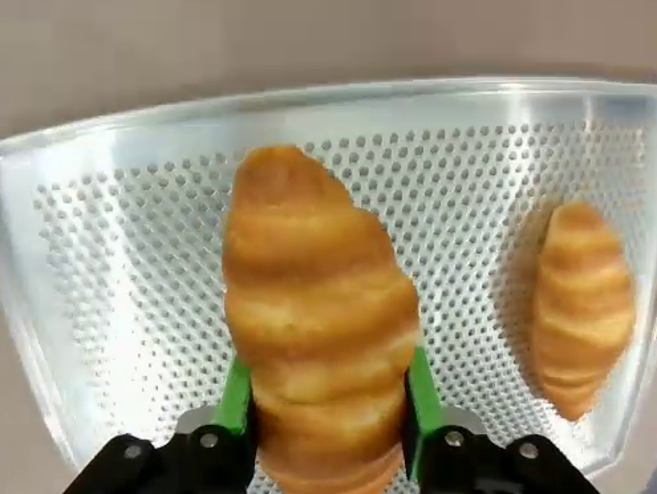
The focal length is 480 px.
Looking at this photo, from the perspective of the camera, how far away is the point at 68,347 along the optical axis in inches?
8.85

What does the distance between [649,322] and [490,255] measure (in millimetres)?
161

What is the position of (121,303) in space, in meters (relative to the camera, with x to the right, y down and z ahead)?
(-0.103, 0.028, 0.223)

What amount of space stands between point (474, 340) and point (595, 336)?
0.235 feet

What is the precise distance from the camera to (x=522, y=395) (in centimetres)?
29.2

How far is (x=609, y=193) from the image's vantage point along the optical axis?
0.26 m

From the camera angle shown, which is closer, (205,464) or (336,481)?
(205,464)

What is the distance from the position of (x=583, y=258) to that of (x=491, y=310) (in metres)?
0.06

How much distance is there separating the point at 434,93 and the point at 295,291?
14.5 centimetres

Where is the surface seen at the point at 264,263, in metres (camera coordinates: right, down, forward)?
(-0.015, 0.004, 0.114)

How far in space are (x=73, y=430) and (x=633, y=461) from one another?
464 mm

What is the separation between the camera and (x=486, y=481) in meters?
0.09

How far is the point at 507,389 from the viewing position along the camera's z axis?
0.942 ft

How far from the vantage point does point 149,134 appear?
7.87 inches

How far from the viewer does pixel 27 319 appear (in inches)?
8.45

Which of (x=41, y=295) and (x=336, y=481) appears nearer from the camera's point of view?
(x=336, y=481)

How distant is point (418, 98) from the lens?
216 millimetres

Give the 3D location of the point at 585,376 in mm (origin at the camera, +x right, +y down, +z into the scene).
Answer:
(148, 75, 242)

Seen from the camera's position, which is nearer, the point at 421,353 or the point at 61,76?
the point at 421,353

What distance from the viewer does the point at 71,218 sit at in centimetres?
20.5

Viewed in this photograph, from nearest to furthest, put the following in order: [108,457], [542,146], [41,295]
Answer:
1. [108,457]
2. [41,295]
3. [542,146]

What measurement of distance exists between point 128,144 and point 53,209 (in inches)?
1.95

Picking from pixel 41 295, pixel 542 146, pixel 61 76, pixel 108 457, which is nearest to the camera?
pixel 108 457
